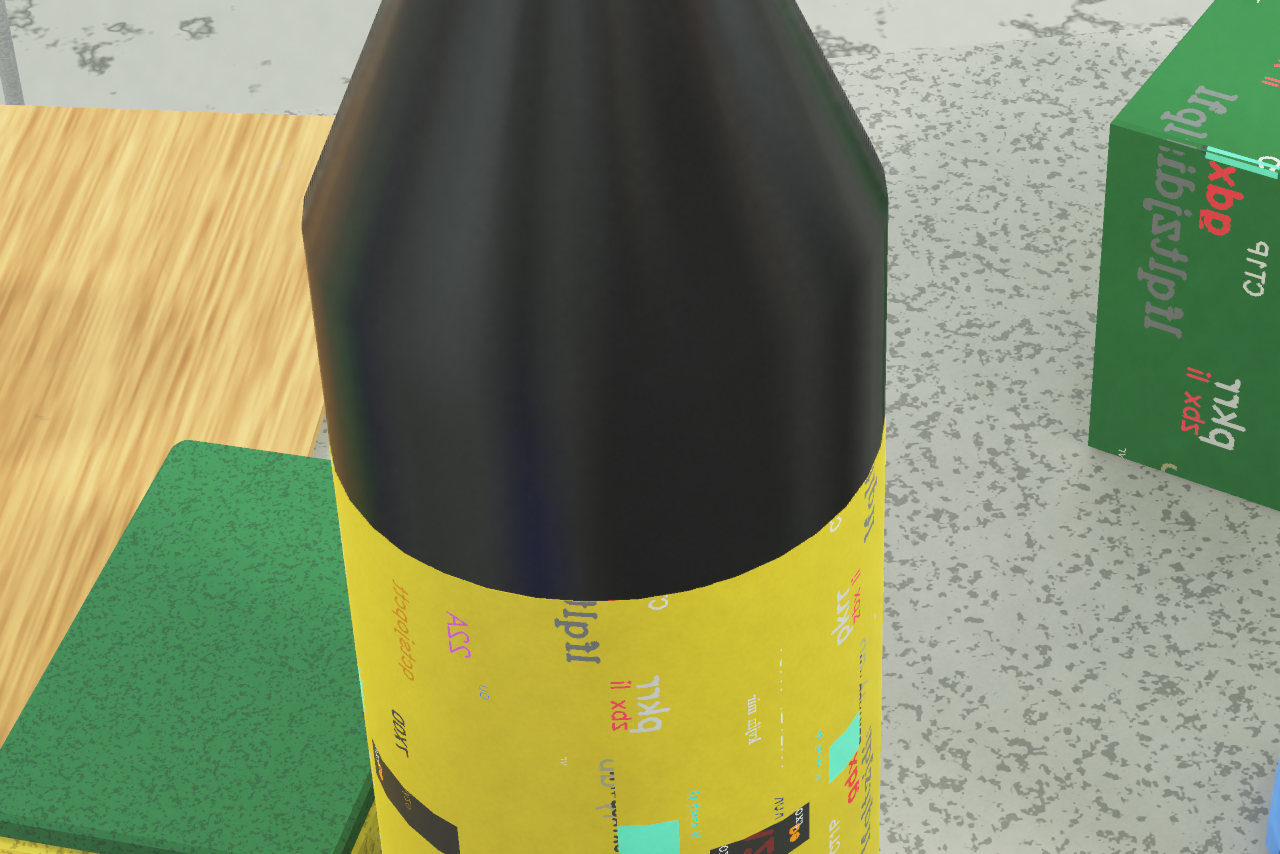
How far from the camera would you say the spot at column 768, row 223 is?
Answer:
38.7 cm
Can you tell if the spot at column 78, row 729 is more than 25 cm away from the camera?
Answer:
Yes
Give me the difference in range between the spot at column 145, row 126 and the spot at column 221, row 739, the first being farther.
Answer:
20.8 cm
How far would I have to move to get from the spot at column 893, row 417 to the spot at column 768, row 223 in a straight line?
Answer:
28.4 cm
